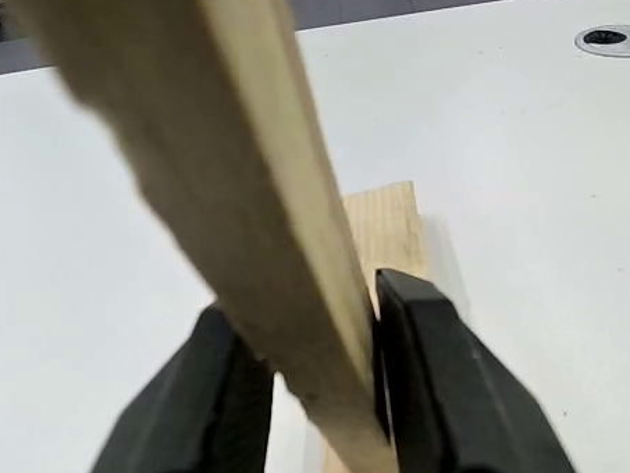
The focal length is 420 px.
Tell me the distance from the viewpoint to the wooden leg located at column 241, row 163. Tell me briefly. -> Roughly 4.5 cm.
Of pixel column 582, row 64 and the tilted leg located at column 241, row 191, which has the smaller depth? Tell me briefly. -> The tilted leg located at column 241, row 191, I think.
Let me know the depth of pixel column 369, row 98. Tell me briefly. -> Somewhere near 33.6 cm.
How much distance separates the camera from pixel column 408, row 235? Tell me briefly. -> About 18.3 cm from the camera.
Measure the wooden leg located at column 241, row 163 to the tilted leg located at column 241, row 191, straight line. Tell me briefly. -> Straight line: 0.4 cm.
